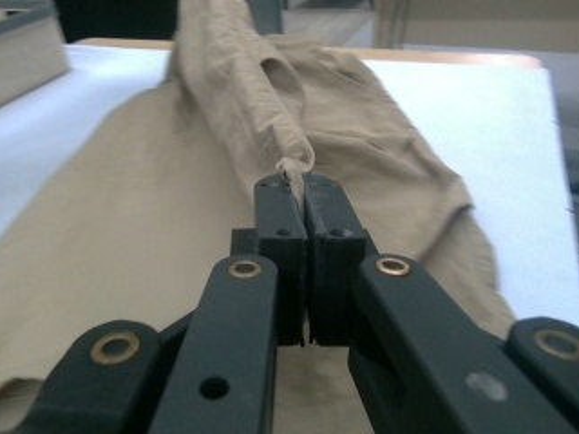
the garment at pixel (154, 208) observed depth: 0.28 m
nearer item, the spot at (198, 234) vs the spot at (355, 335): the spot at (355, 335)
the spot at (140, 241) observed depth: 0.26 m
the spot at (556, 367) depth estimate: 0.06 m
